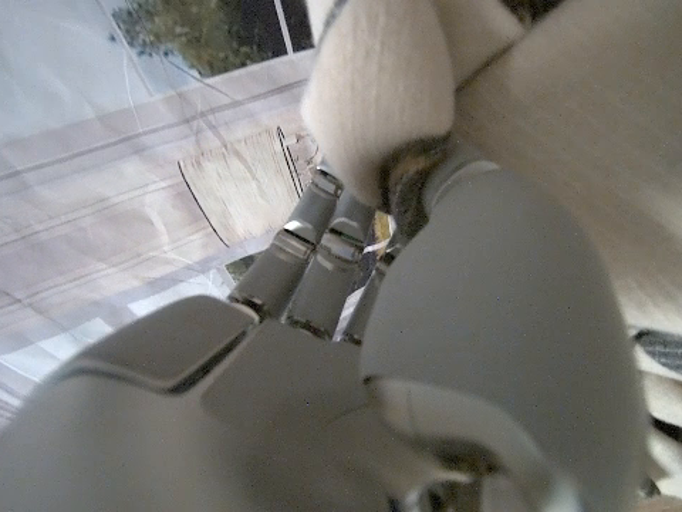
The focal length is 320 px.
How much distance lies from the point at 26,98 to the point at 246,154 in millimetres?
161

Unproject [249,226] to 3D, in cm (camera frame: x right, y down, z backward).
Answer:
(-10.9, -3.3, -41.3)

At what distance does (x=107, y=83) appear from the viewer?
11.54 inches

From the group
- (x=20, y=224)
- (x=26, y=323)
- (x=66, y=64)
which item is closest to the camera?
(x=66, y=64)

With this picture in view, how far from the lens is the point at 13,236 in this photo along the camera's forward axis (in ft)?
1.109

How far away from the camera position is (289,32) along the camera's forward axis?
310 millimetres

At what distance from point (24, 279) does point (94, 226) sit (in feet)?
0.281

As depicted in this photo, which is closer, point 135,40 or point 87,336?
point 135,40

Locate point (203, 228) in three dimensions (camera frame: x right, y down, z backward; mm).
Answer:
(-155, -29, -394)

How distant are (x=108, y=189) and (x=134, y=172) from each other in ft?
0.093

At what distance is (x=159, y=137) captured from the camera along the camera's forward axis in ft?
1.072

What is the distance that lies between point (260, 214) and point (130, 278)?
15.9cm

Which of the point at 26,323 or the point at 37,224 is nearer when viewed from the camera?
the point at 37,224

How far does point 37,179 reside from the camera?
0.318 meters

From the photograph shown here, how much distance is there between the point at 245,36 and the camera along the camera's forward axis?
0.302 meters

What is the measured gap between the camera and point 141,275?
0.402 metres

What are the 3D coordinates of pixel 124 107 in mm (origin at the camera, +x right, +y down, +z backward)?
(-183, -118, -306)

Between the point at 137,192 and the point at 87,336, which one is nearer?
the point at 137,192

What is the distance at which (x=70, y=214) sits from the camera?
1.118 ft

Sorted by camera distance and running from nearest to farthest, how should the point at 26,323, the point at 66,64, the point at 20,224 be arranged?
the point at 66,64, the point at 20,224, the point at 26,323

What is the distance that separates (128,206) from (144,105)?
0.097m

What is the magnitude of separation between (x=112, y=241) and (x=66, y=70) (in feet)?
0.489

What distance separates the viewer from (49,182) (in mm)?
321
